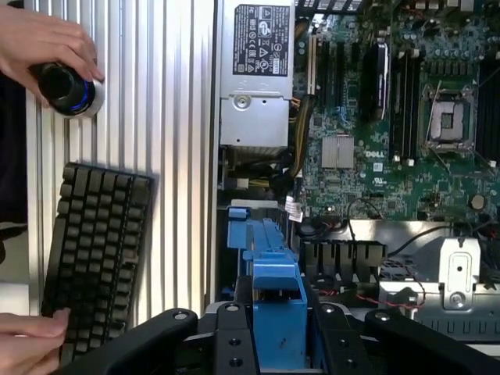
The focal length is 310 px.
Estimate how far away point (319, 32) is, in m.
0.427
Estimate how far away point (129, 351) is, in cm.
8.1
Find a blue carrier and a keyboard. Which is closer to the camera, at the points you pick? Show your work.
Blue carrier: at (273, 273), depth ≈ 12.2 cm
Keyboard: at (98, 250), depth ≈ 42.4 cm
Compare the depths: 12.2 < 42.4
Answer: blue carrier
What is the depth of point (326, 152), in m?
0.425
